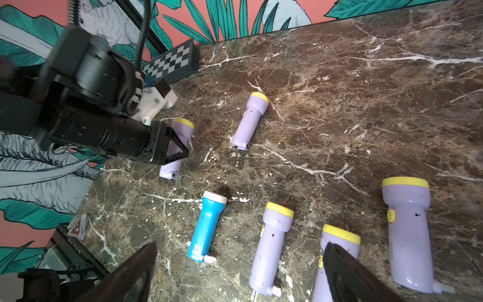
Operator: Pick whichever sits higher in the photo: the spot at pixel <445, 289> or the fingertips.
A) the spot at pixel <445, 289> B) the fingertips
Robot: B
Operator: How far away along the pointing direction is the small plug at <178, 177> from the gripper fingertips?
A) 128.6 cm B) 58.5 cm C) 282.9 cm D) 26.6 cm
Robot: D
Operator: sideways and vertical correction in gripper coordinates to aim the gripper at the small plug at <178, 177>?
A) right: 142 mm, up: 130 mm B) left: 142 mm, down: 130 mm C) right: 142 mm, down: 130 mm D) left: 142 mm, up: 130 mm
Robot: B
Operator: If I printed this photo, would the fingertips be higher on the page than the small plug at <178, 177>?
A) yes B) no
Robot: B
